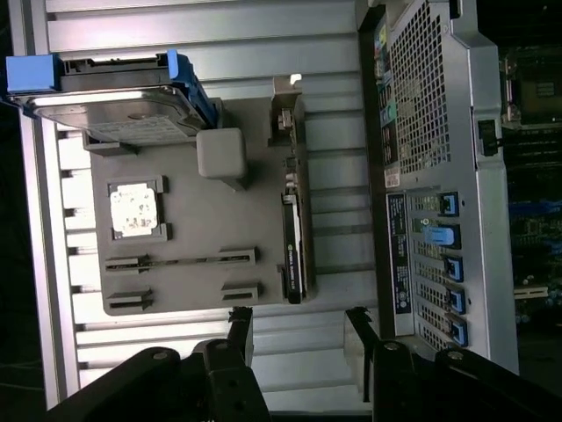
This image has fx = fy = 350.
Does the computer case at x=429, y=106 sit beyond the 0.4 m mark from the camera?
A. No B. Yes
A. No
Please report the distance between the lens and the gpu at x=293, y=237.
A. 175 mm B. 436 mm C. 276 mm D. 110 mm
C. 276 mm
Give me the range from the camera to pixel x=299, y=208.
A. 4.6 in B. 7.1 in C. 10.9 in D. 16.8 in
C. 10.9 in
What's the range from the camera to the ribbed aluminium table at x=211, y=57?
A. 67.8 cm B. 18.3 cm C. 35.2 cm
C. 35.2 cm
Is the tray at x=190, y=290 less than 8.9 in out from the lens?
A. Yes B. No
B. No
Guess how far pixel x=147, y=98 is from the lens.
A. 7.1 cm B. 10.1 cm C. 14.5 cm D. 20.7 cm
D. 20.7 cm
